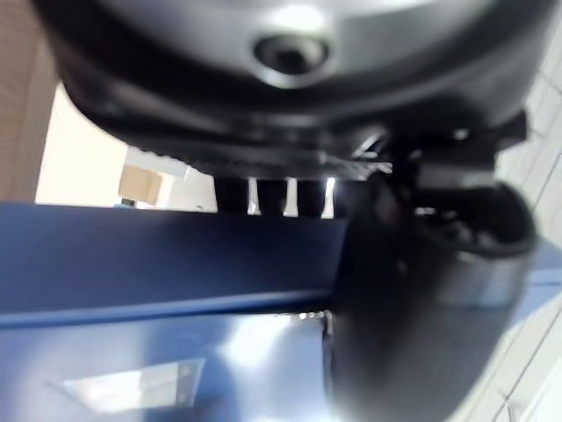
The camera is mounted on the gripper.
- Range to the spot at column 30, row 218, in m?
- 0.062 meters
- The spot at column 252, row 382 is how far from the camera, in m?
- 0.089 meters
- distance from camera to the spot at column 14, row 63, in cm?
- 15.4 centimeters
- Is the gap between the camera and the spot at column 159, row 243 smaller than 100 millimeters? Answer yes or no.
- Yes
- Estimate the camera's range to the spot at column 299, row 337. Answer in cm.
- 7.5 centimeters
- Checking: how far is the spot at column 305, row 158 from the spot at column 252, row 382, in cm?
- 7.6 centimeters
